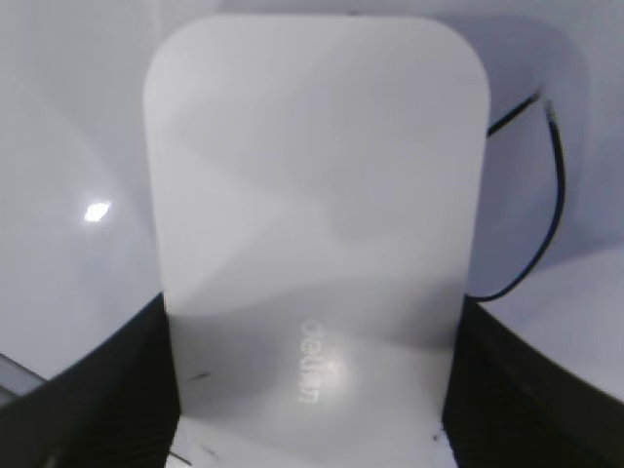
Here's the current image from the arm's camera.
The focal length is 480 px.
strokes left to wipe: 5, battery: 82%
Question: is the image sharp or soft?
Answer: Soft and a bit blurry

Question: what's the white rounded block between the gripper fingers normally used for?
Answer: It's normally used to rub marker off a whiteboard.

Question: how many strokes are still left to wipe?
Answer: There are 5 strokes left to wipe.

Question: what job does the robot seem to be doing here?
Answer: Wiping marker lines off a board

Question: hey which is further back, the eraser located at (318, 194) or the thin black curved stroke located at (561, 194)
Answer: the thin black curved stroke

